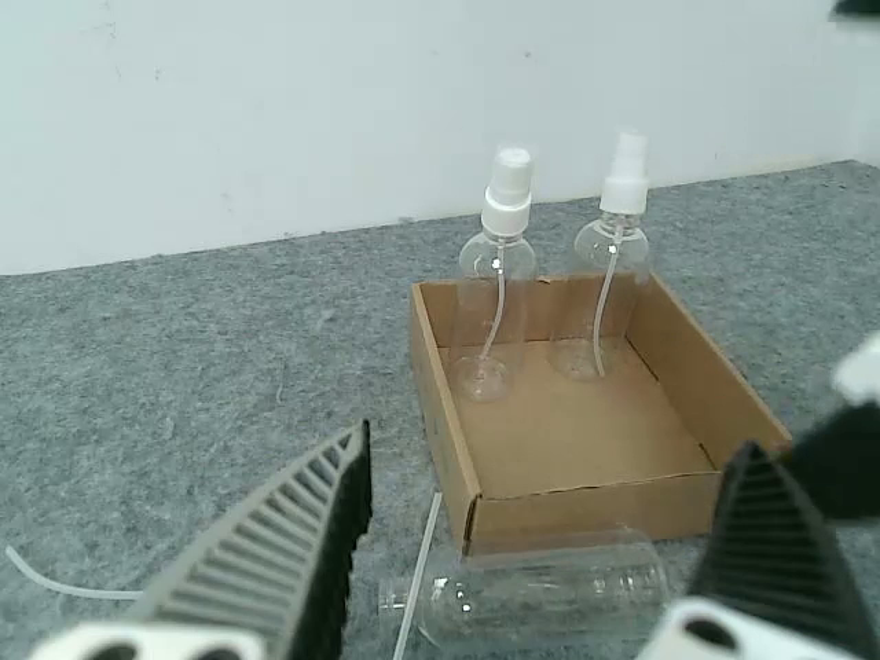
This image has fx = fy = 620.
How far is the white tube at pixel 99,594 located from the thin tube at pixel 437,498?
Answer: The distance is about 16.4 cm.
